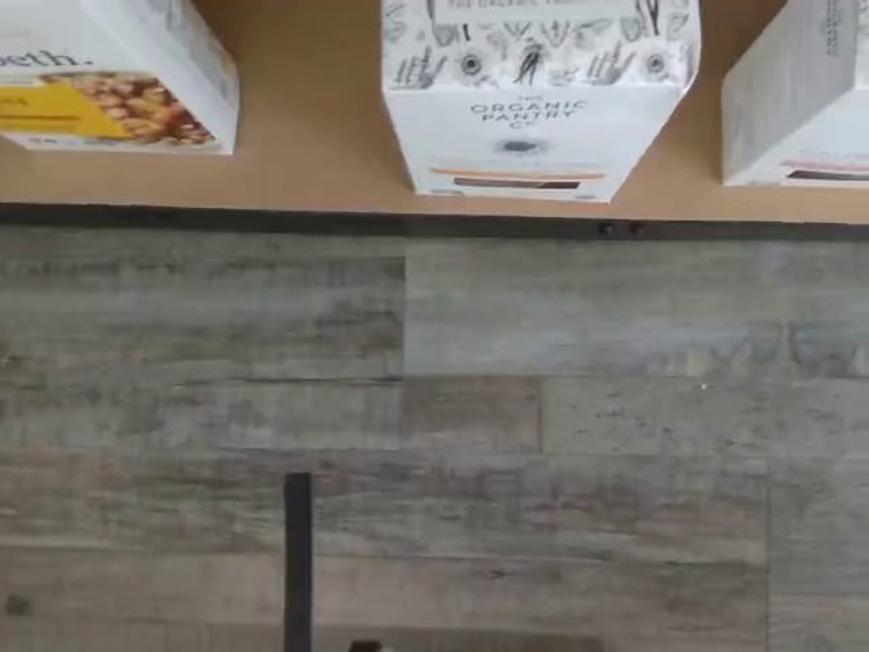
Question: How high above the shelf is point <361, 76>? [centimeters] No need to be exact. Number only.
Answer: 0

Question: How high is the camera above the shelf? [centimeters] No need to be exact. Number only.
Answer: 50

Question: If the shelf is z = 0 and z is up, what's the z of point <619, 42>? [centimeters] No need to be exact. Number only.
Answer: 19

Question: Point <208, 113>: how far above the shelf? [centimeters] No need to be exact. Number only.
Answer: 5

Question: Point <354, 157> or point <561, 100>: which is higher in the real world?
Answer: point <561, 100>

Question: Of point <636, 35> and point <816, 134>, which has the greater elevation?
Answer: point <636, 35>

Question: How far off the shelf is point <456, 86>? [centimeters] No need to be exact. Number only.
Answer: 18

